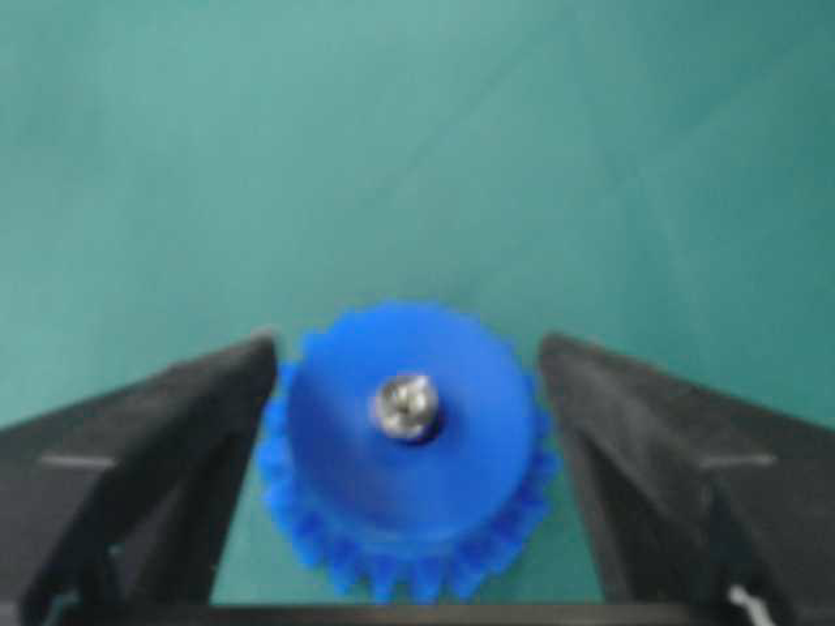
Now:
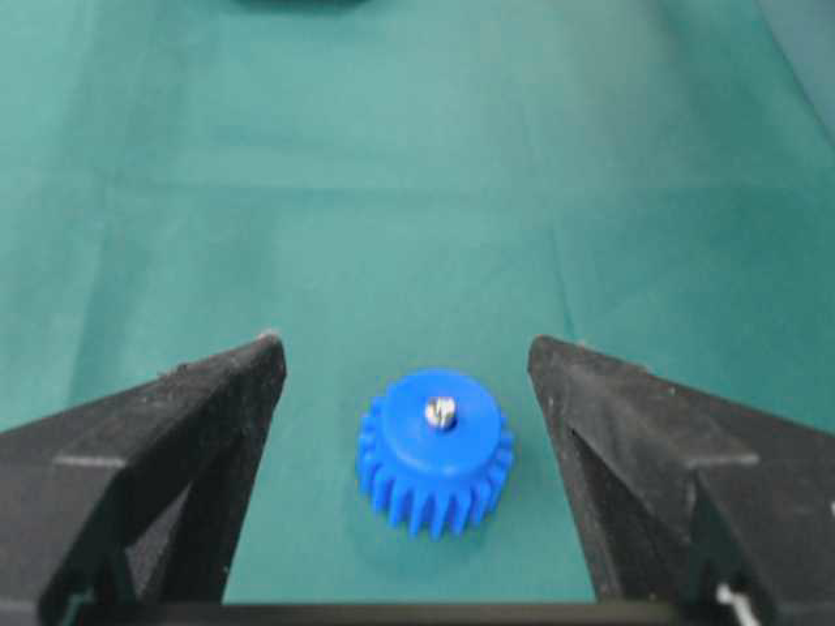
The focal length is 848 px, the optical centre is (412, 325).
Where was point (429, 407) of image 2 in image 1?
[382, 401]
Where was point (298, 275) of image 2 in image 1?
[143, 119]
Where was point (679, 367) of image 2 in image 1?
[820, 229]
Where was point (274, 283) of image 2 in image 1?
[101, 138]
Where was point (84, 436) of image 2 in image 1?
on the gripper
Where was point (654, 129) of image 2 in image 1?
out of view
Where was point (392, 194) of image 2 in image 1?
out of view
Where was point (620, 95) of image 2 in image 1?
out of view
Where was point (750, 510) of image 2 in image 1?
on the gripper
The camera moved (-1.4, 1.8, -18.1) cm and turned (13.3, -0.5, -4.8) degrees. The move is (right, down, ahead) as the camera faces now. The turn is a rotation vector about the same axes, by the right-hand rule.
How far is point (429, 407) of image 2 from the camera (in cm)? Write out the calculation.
Same point in image 1: (382, 401)
Lens distortion: small
With the camera's turn undone = (382, 401) rotated by (-13.3, 0.5, 4.8) degrees = (373, 604)
Disparity in y = 604 − 407 = 197 px
Pixels from centre = 604 − 325 = 279 px
Depth = (focal length × move down − pixels from centre × move ahead) / disparity = (848 × 1.8 − 279 × (-18.1)) / 197 = (1526.4 − (-5049.9)) / 197 = 6576.3 / 197 = 33.4 cm
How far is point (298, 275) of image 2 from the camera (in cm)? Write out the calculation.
Same point in image 1: (143, 119)
Lens distortion: small
With the camera's turn undone = (143, 119) rotated by (-13.3, 0.5, 4.8) degrees = (169, 299)
Disparity in x = 169 − 298 = -129 px
Pixels from centre = 169 − 412 = -243 px
Depth = (focal length × move right − pixels from centre × move ahead) / disparity = (848 × (-1.4) − (-243) × (-18.1)) / (-129) = (-1187.2 − 4398.3) / (-129) = -5585.5 / (-129) = 43.3 cm
